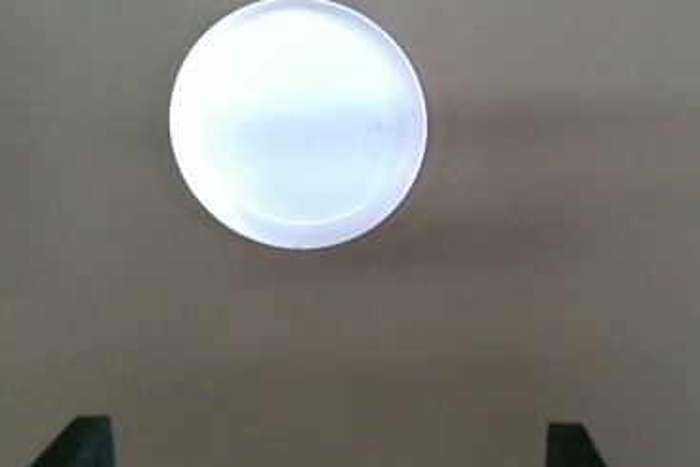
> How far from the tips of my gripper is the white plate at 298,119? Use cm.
40.1 cm.
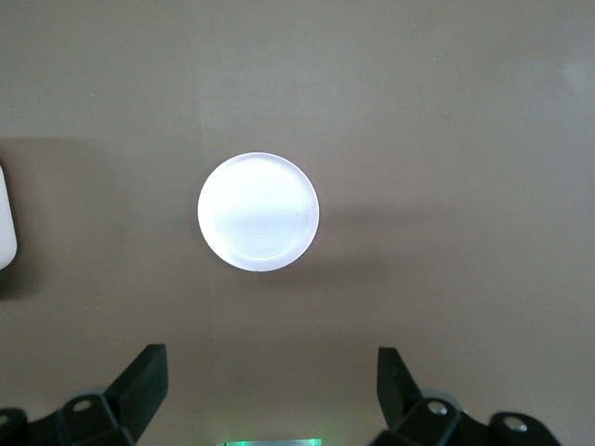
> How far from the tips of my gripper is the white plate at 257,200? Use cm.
41.6 cm.
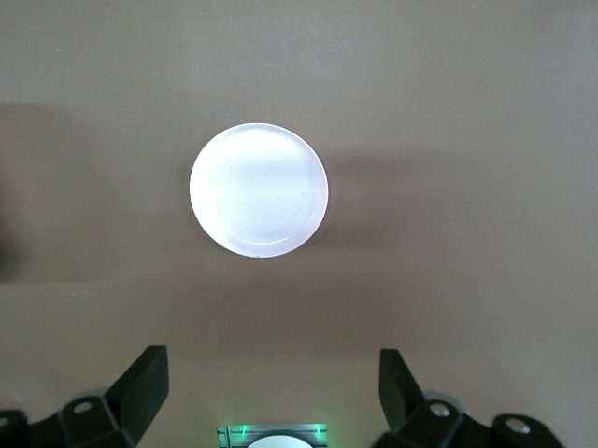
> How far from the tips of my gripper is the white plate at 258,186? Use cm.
35.7 cm.
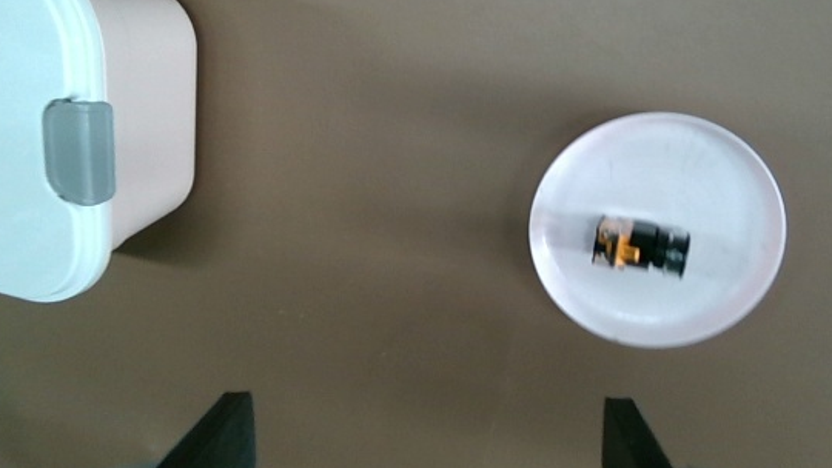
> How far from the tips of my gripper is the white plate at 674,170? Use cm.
33.4 cm.
